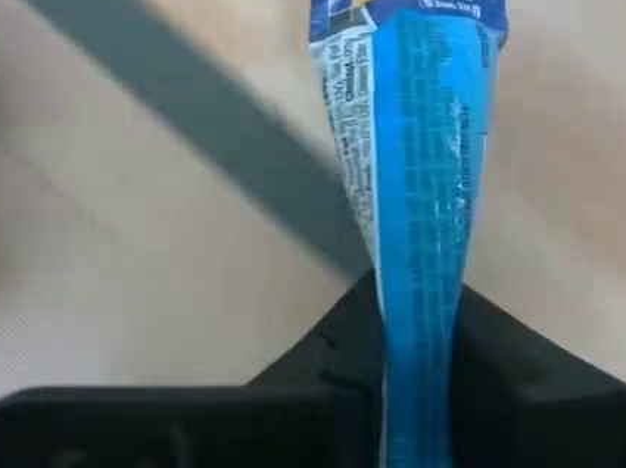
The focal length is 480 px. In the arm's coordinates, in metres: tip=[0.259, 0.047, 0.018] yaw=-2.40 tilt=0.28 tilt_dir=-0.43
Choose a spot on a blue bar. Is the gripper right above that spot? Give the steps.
Blue bar: at (417, 324)
Going straight down, the gripper lands at: (403, 286)
Error right in the picture ≈ 0.003 m
Error up in the picture ≈ 0.002 m
Picture right, in the arm's axes = (cos(yaw), sin(yaw)) = (cos(-2.40), sin(-2.40)) = (-0.737, -0.675)
Picture up, in the arm's axes = (-sin(yaw), cos(yaw)) = (0.675, -0.737)
Move = error right × picture right + error up × picture up = 0.003 × (-0.737, -0.675) + 0.002 × (0.675, -0.737) = (-0.001, -0.003) m
Target = tip + move = (0.259, 0.047) + (-0.001, -0.003) = (0.258, 0.044) m
Length of the move = √((-0.001)² + (-0.003)²) = 0.003 m
Lined up (within 0.02 m)? 0.003 < 0.02, so yes
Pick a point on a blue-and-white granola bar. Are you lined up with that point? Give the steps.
Blue-and-white granola bar: at (416, 130)
Going straight down, the gripper lands at: (403, 286)
Error right in the picture ≈ 0.002 m
Error up in the picture ≈ 0.033 m
Picture right, in the arm's axes = (cos(yaw), sin(yaw)) = (cos(-2.40), sin(-2.40)) = (-0.737, -0.675)
Picture up, in the arm's axes = (-sin(yaw), cos(yaw)) = (0.675, -0.737)
Move = error right × picture right + error up × picture up = 0.002 × (-0.737, -0.675) + 0.033 × (0.675, -0.737) = (0.021, -0.026) m
Target = tip + move = (0.259, 0.047) + (0.021, -0.026) = (0.280, 0.021) m
Length of the move = √(0.021² + (-0.026)²) = 0.033 m
Lined up (within 0.02 m)? 0.033 ≥ 0.02, so no
